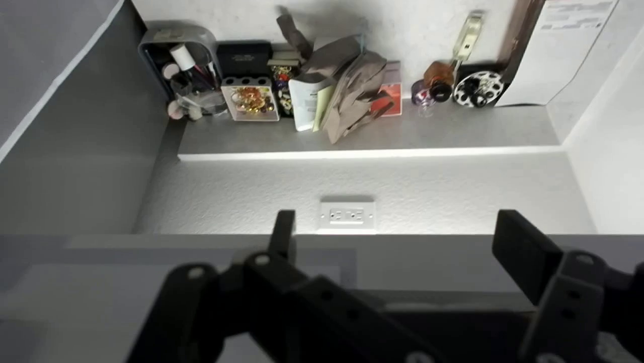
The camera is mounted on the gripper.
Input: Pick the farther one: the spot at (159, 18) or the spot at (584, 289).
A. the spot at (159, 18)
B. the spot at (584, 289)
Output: A
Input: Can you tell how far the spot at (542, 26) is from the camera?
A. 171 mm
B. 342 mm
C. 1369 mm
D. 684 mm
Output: D
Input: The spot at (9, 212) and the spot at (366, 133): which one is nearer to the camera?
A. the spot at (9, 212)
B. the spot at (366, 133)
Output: A
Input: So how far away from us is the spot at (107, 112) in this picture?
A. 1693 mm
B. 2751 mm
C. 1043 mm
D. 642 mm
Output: D
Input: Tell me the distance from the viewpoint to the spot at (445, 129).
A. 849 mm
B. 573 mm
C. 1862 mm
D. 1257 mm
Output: A
